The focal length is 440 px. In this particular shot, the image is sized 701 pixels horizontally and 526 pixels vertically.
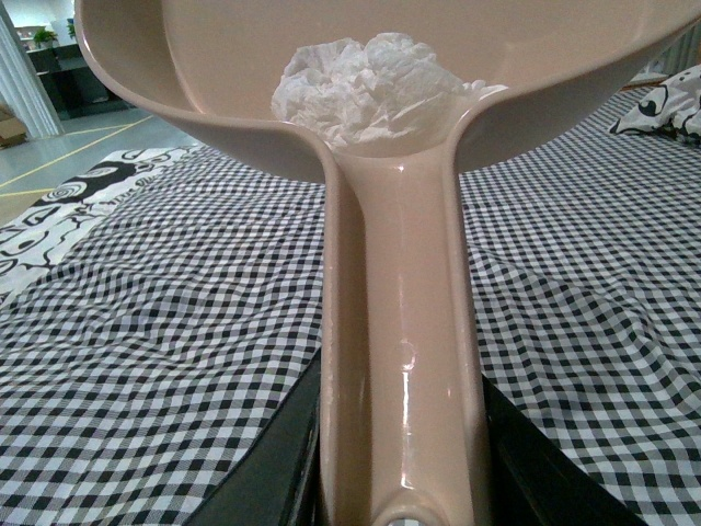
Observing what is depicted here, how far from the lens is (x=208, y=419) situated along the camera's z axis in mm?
398

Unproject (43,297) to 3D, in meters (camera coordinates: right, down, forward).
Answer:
(-0.430, 0.040, 0.608)

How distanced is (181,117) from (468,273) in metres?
0.08

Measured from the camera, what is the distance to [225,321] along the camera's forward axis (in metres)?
0.54

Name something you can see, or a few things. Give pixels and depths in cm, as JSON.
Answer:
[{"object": "beige dustpan", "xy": [197, 99], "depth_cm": 18.9}, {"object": "trash", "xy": [368, 86], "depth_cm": 14.2}, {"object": "handle", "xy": [399, 328], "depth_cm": 9.2}]

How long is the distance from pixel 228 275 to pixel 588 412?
18.16 inches

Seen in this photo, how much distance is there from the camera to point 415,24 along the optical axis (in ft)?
0.58

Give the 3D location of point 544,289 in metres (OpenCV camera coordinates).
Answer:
(0.262, 0.028, 0.585)

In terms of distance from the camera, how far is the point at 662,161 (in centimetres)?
92.5

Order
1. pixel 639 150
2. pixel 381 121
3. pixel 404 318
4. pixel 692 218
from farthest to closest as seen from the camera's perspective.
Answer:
1. pixel 639 150
2. pixel 692 218
3. pixel 381 121
4. pixel 404 318

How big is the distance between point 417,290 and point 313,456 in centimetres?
4.1

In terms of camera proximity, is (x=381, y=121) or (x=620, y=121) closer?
(x=381, y=121)

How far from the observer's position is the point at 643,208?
0.76 m

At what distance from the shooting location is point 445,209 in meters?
0.09

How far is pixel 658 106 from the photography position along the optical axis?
3.455 ft

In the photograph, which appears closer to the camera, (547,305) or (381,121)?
(381,121)

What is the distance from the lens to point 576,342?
0.50 m

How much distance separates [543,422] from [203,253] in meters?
0.51
